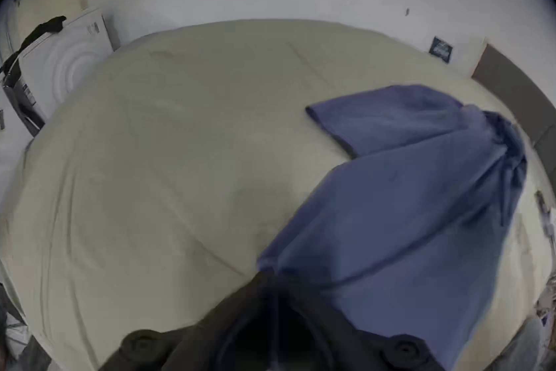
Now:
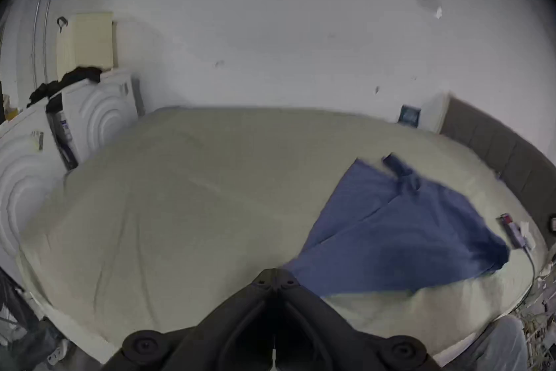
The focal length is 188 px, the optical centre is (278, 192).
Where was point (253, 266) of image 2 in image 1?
hidden
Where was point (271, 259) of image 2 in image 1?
hidden
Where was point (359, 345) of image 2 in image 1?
on the gripper
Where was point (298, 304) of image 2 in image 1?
on the gripper
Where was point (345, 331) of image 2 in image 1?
on the gripper
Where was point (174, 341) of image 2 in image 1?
on the gripper
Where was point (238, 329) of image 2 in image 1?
on the gripper
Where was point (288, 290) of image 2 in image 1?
on the gripper
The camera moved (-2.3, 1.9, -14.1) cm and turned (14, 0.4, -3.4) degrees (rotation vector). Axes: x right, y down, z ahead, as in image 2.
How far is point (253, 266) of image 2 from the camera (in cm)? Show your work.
Match in image 1: hidden, so can't triangulate
Estimated depth ≈ 21.5 cm
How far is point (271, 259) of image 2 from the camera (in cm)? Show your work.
Match in image 1: hidden, so can't triangulate
Estimated depth ≈ 22.4 cm
